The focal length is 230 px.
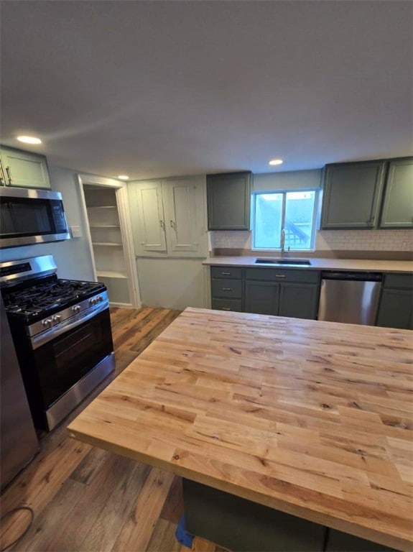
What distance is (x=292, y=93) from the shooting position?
1.10 m

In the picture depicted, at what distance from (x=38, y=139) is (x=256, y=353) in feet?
6.64

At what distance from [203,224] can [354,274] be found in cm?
201

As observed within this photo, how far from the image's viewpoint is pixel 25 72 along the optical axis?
0.89 metres

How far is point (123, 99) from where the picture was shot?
1.11m

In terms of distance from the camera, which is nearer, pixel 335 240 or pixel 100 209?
pixel 335 240

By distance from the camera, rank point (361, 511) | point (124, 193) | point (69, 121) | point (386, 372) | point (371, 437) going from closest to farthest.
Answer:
1. point (361, 511)
2. point (371, 437)
3. point (386, 372)
4. point (69, 121)
5. point (124, 193)

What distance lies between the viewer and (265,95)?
111cm

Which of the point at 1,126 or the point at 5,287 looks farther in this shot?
the point at 5,287

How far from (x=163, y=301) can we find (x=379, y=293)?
2996mm

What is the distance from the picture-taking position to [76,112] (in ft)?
4.04

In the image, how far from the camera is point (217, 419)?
2.43 ft

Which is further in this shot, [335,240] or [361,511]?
[335,240]

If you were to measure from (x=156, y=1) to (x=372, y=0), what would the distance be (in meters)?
0.60

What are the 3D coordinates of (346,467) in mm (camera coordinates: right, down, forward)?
(365, 498, 593)

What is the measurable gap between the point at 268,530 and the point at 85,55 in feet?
6.15

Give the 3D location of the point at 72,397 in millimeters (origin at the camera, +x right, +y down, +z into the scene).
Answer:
(-1072, 966, 1818)

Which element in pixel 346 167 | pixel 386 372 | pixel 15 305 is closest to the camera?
pixel 386 372

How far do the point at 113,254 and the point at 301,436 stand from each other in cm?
398

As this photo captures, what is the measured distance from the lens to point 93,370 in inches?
80.6

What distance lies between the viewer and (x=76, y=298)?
1.81 metres

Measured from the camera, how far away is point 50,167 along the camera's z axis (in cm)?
235

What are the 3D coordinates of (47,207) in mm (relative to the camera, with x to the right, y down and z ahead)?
(-1359, -587, 1950)
